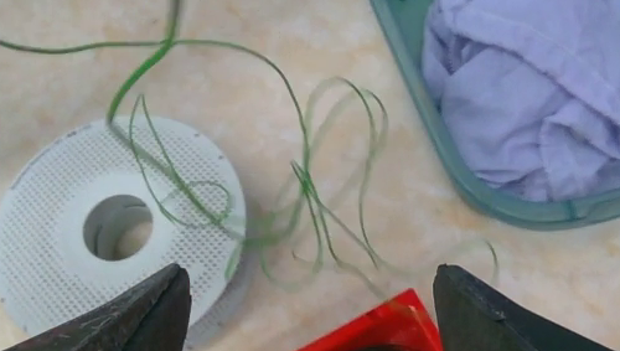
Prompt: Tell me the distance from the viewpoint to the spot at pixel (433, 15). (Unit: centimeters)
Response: 54.2 centimeters

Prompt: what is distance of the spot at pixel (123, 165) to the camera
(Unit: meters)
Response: 0.439 meters

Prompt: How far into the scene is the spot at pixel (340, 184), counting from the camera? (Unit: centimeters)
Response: 49.5 centimeters

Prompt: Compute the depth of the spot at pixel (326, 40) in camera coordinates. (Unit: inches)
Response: 22.2 inches

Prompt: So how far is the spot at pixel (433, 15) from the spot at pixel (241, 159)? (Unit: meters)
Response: 0.240 meters

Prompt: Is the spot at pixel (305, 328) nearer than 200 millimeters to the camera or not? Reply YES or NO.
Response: NO

